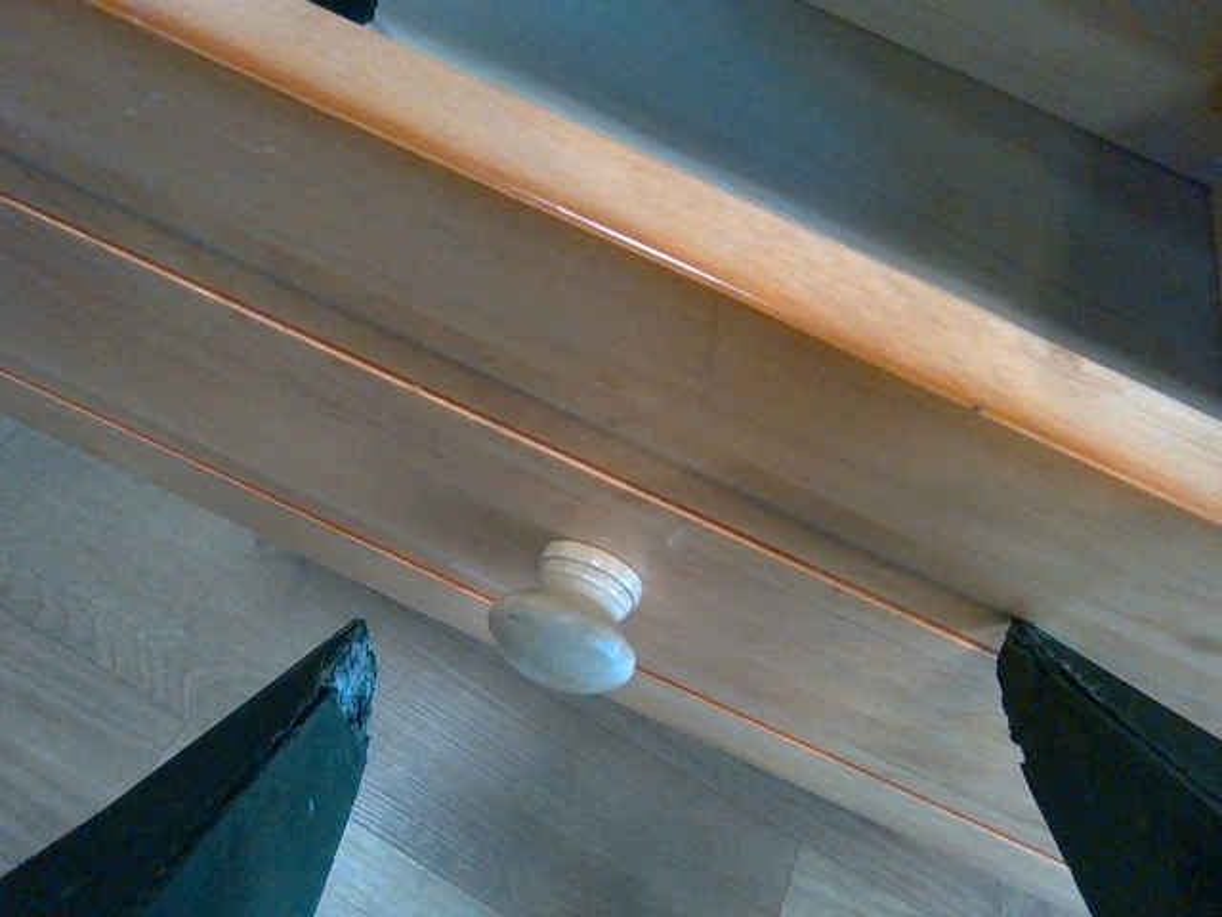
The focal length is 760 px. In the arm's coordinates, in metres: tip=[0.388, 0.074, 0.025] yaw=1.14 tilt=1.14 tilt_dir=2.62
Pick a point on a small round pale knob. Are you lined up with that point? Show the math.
Small round pale knob: at (558, 635)
Spot straight below the gripper: (652, 665)
Offset right in the image ≈ -0.014 m
Offset up in the image ≈ 0.004 m
Image right, in the arm's axes = (cos(yaw), sin(yaw)) = (cos(1.14), sin(1.14)) = (0.418, 0.909)
Image up, in the arm's axes = (-sin(yaw), cos(yaw)) = (-0.909, 0.418)
Move = offset right × image right + offset up × image up = -0.014 × (0.418, 0.909) + 0.004 × (-0.909, 0.418) = (-0.009, -0.011) m
New position = tip + move = (0.388, 0.074) + (-0.009, -0.011) = (0.379, 0.063) m
Distance to move = √((-0.009)² + (-0.011)²) = 0.014 m
Lined up (within 0.02 m)? 0.014 < 0.02, so yes
